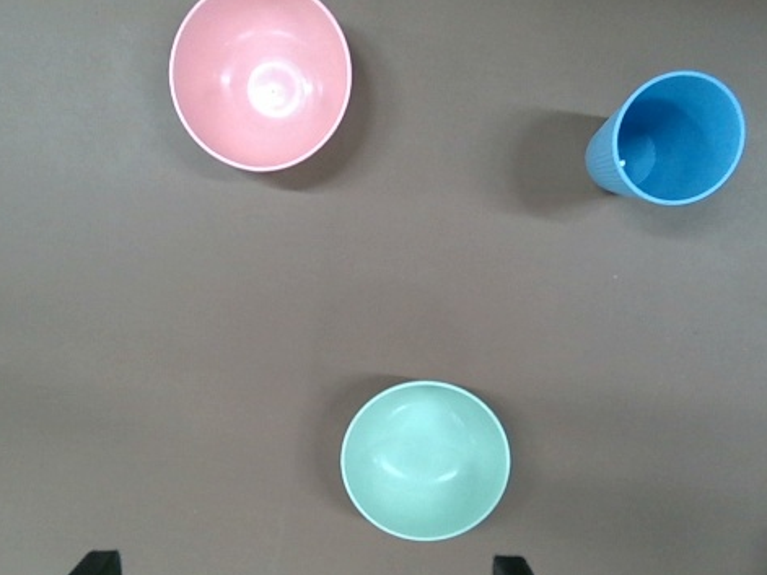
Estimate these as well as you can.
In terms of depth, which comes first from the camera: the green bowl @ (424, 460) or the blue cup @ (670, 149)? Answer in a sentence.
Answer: Between the green bowl @ (424, 460) and the blue cup @ (670, 149), the one more in the foreground is the blue cup.
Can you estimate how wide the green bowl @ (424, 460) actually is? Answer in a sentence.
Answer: The width across the green bowl @ (424, 460) works out to 13.7 cm.
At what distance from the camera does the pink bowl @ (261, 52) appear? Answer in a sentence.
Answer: The pink bowl @ (261, 52) lies at roughly 49.8 cm from the camera.
